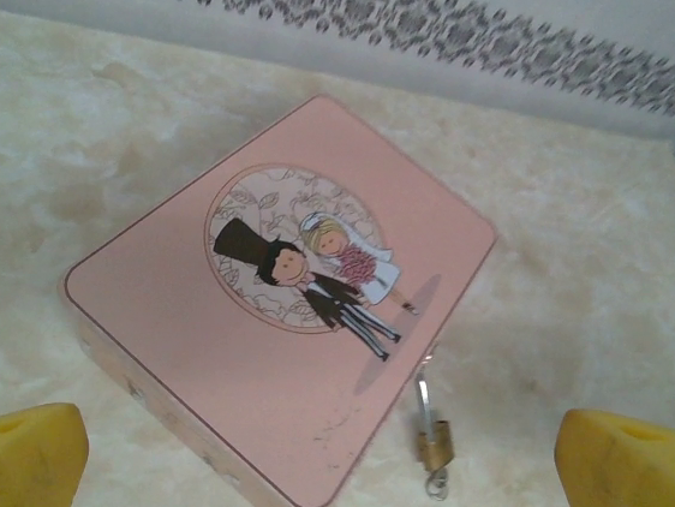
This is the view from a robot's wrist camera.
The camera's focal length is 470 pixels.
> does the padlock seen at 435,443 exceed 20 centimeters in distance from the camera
Yep
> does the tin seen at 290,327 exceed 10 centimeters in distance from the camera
Yep
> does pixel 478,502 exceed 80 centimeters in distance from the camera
Nope
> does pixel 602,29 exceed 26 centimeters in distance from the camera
Yep
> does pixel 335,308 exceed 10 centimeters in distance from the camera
Yep
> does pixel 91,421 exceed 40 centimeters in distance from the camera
Nope
